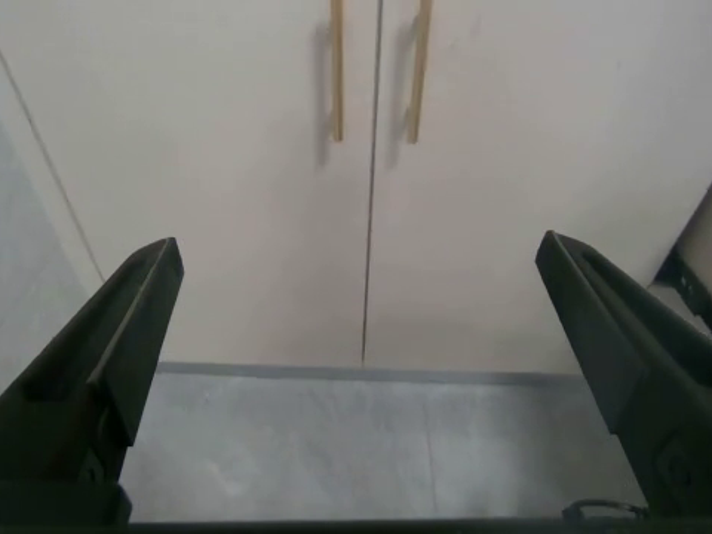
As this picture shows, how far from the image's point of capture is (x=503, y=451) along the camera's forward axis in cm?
84.5

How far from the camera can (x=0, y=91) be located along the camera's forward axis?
0.506m

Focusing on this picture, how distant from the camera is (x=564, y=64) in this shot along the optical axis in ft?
1.599

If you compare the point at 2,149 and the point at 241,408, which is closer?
the point at 2,149

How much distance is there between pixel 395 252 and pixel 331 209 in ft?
0.363

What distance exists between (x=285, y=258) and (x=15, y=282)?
33.8 centimetres

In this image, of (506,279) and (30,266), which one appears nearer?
(30,266)

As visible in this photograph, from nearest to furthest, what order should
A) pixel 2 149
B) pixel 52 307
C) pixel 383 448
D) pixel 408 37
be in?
1. pixel 408 37
2. pixel 2 149
3. pixel 52 307
4. pixel 383 448

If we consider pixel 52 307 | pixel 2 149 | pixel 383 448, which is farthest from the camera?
pixel 383 448

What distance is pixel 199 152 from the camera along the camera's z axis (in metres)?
0.557

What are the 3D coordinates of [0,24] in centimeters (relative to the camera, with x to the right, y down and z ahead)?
(-35.6, -24.3, 46.0)

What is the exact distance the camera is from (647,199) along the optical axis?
598 millimetres

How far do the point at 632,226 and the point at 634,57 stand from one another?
8.75 inches

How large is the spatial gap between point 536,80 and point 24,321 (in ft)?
2.164

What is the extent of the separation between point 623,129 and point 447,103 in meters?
0.195

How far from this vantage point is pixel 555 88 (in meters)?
0.505

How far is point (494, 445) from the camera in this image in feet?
2.797

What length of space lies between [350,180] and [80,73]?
31.5 cm

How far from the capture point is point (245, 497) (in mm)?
772

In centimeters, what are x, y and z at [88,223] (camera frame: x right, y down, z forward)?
(-36.2, -5.9, 62.9)

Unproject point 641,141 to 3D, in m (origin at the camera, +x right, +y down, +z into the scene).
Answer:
(0.311, -0.137, 0.546)

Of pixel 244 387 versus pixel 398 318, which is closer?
pixel 398 318

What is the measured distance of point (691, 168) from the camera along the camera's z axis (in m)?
0.569
